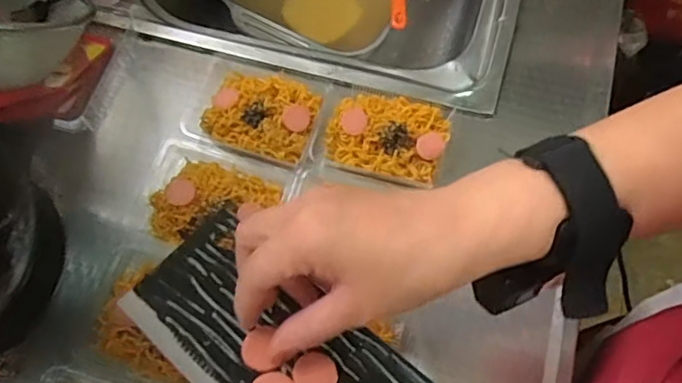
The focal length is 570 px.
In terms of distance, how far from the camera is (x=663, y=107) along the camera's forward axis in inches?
10.73

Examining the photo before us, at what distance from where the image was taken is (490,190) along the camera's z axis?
254 mm

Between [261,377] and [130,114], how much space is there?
0.33 metres

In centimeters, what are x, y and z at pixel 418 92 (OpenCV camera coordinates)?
(6.9, -8.9, 51.2)

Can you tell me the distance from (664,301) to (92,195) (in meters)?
0.51

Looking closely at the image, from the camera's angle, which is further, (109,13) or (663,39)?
(663,39)

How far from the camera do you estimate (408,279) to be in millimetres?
242

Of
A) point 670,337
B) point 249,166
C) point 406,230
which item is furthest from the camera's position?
point 249,166

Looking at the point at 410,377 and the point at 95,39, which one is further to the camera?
the point at 95,39

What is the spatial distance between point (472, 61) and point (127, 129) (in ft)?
1.07

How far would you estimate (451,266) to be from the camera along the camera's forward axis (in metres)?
0.24

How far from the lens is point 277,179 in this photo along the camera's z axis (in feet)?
1.55

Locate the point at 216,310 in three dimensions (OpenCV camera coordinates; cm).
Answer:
(-6.5, 6.3, 29.9)

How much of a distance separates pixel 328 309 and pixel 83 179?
1.078ft

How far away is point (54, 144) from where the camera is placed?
49.0 centimetres

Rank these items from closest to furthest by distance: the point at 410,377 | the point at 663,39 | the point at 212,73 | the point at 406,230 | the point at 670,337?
the point at 406,230 → the point at 410,377 → the point at 670,337 → the point at 212,73 → the point at 663,39

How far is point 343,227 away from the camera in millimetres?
243

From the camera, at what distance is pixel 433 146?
1.563 feet

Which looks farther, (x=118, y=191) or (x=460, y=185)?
(x=118, y=191)

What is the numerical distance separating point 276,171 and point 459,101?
0.17 m

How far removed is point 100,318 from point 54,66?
0.23 meters

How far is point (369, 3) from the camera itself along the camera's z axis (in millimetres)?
937

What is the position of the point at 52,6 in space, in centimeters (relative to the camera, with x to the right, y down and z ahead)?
(-25.9, -16.5, 51.1)
